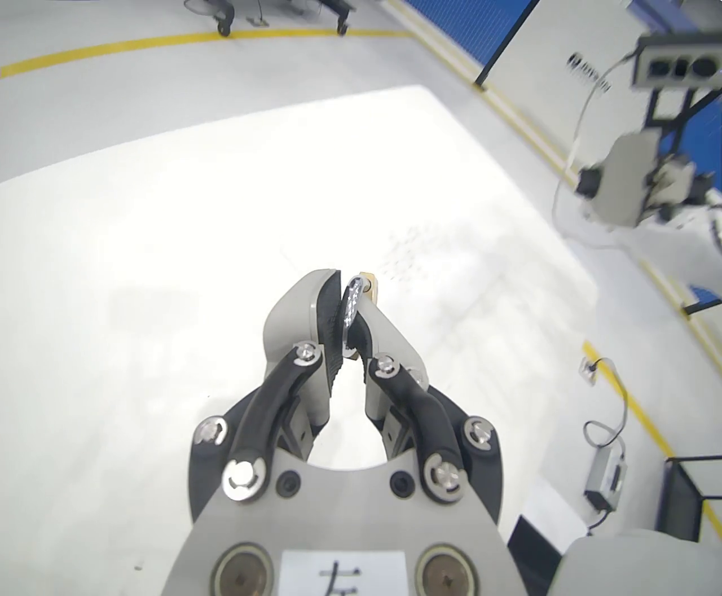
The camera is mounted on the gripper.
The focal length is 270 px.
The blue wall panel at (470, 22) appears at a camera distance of 2.236m.
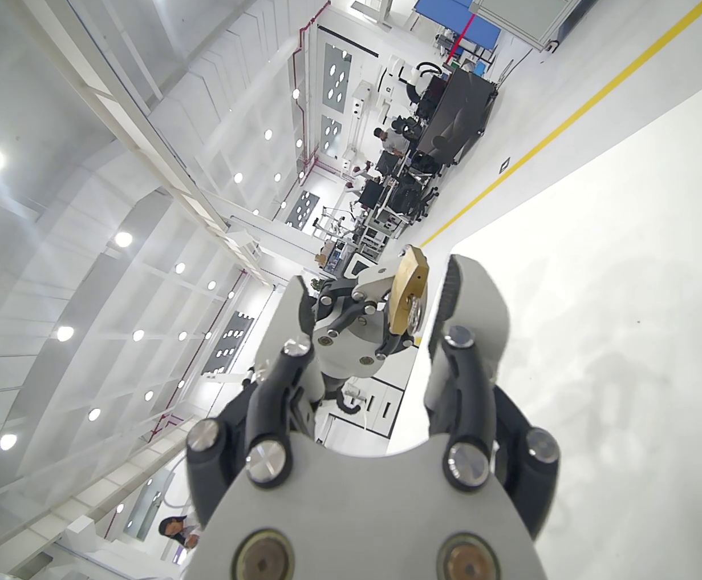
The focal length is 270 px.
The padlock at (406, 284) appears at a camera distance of 0.155m.
